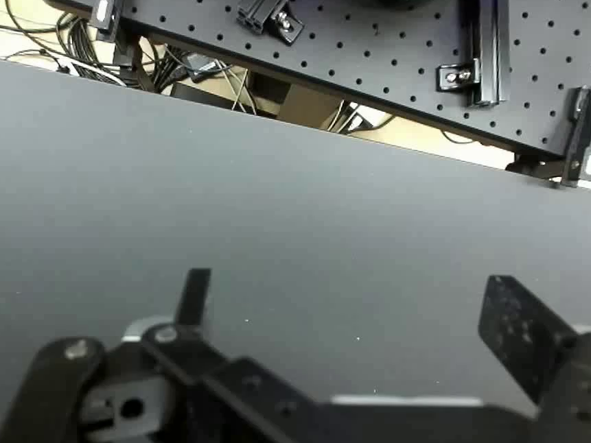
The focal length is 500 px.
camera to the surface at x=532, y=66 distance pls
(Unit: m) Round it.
0.56 m

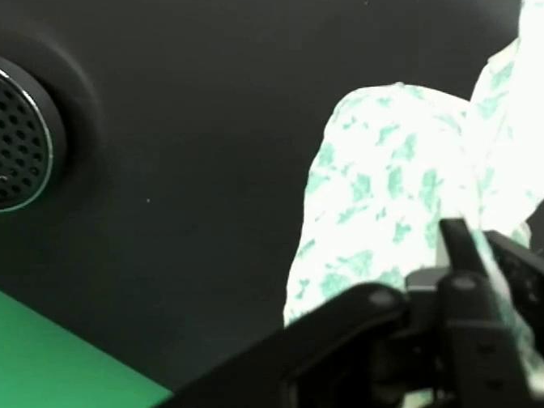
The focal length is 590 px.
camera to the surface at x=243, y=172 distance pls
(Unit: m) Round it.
0.36 m

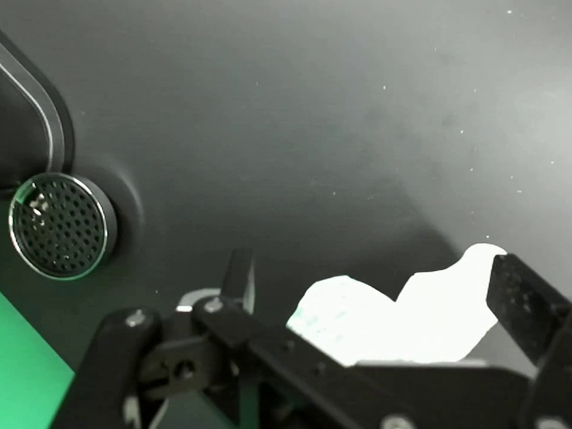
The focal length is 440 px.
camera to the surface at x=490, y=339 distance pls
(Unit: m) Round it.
0.34 m

